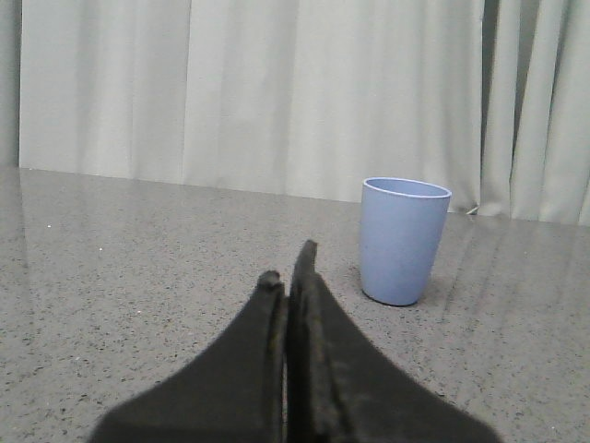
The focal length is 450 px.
Question: Quick one: depth of the spot at pixel (269,248)?
A. 243 millimetres
B. 529 millimetres
Answer: B.

Question: How distant is the spot at pixel (269,248) from the spot at pixel (411,65)?
A. 208 millimetres
B. 416 millimetres
Answer: B.

Question: Camera-to-spot at pixel (411,65) range?
A. 1378 millimetres
B. 747 millimetres
Answer: B.

Question: Does the camera see the spot at pixel (78,327) from a shorter distance than the spot at pixel (239,253)?
A. No
B. Yes
Answer: B.

Question: Please give distance of the spot at pixel (118,77) from the spot at pixel (78,327).
A. 322 millimetres
B. 546 millimetres
C. 189 millimetres
Answer: B.

Question: I want to know how far the spot at pixel (239,253) is from the spot at pixel (458,340).
A. 139 millimetres
B. 243 millimetres
Answer: B.

Question: What distance is the spot at pixel (458,340) from the camera at?
A. 364 millimetres
B. 181 millimetres
C. 733 millimetres
Answer: A.

